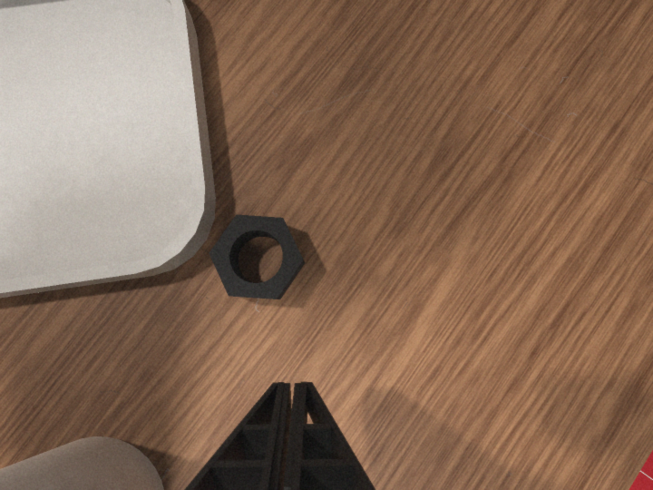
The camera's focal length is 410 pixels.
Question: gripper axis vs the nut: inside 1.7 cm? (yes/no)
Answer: No

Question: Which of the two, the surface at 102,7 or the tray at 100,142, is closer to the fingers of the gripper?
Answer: The tray

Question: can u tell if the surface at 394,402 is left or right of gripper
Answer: Right

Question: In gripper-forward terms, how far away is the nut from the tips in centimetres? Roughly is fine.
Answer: 6 cm

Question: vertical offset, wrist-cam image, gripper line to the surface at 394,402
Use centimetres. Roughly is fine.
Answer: 4 cm down

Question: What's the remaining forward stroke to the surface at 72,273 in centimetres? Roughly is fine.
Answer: 5 cm

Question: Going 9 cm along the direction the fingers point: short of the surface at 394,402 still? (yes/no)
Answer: No

